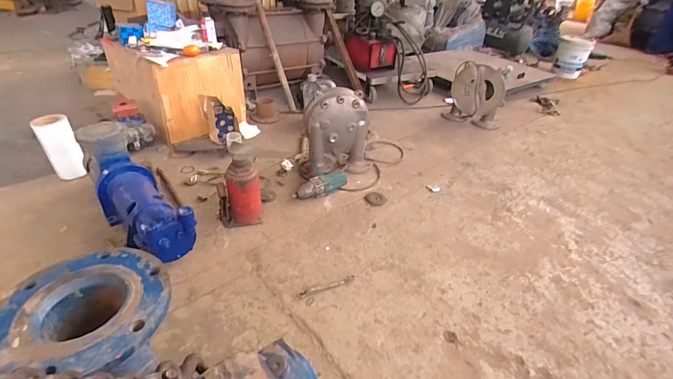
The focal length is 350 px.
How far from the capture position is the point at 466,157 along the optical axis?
1810 millimetres

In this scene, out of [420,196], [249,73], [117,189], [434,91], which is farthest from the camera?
[434,91]

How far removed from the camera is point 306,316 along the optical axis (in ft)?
3.297

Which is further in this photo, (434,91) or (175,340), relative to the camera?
(434,91)

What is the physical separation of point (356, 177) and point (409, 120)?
74.5 centimetres

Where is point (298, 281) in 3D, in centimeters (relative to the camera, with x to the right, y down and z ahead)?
(-12.0, 29.2, 109.9)

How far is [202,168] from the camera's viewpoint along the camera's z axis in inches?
63.59

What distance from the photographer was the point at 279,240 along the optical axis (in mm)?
1259

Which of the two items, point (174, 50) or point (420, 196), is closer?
point (420, 196)

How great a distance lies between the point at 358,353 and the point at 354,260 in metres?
0.340

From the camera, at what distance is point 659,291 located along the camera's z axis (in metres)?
1.193

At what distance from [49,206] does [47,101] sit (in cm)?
97.9

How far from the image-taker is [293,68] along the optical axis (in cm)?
230.1

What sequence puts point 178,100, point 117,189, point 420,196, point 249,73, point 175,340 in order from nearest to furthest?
point 175,340 → point 117,189 → point 420,196 → point 178,100 → point 249,73

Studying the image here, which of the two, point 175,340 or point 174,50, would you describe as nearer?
point 175,340

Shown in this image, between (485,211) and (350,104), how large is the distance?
72.7cm

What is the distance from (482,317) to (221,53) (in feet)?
5.303

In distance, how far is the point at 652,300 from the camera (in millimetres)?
1141

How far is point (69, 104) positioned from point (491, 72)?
7.959 ft

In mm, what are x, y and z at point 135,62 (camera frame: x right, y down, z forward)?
(-967, -608, 1668)

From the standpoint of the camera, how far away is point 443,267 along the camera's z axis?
119.6cm

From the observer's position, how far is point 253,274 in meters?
1.120

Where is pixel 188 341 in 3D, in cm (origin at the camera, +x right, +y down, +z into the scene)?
(-39.4, 40.5, 92.6)
